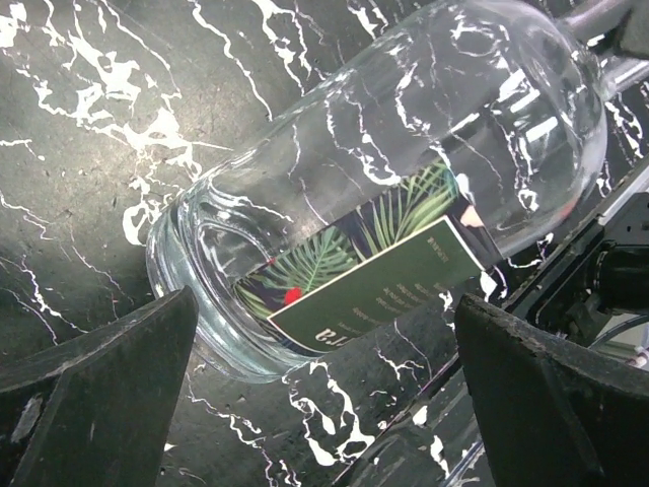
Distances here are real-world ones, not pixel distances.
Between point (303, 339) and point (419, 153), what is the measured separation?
7.9cm

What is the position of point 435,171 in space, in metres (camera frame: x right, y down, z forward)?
(0.033, -0.021, 0.128)

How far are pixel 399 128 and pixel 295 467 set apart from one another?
0.755ft

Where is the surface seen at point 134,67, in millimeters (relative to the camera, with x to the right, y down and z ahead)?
(-101, -93, 233)

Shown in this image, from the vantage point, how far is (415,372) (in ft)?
1.03

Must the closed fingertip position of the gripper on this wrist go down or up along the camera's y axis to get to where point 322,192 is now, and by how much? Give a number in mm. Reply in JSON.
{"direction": "up", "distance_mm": 36}

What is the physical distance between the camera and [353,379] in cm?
29.3

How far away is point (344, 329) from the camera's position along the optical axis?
16.0cm

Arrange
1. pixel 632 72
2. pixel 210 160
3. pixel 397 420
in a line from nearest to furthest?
pixel 632 72, pixel 210 160, pixel 397 420

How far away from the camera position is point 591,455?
7.1 cm

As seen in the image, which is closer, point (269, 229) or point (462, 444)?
point (269, 229)

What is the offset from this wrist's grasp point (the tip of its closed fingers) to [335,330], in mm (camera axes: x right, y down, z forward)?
(5, 12, 11)

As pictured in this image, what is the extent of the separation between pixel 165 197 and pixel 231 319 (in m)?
0.11

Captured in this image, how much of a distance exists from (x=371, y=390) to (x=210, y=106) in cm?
20.9

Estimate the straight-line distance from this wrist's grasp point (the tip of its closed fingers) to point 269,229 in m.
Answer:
0.03

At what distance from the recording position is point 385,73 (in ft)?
0.46

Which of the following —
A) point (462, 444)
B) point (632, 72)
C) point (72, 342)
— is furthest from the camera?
point (462, 444)

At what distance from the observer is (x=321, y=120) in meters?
0.15

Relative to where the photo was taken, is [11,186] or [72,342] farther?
[11,186]

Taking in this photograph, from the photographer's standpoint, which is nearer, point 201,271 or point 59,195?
point 201,271

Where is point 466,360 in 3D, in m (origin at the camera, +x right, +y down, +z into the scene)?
(0.045, 0.037, 0.136)

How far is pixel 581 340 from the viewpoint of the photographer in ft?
1.24

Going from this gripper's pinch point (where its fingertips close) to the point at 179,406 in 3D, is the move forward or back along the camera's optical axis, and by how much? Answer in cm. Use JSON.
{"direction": "forward", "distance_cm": 9.5}

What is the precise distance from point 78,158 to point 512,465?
22.9cm

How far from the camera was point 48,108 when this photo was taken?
0.22 meters

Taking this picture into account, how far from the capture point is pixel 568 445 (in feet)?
0.26

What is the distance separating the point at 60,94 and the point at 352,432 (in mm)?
262
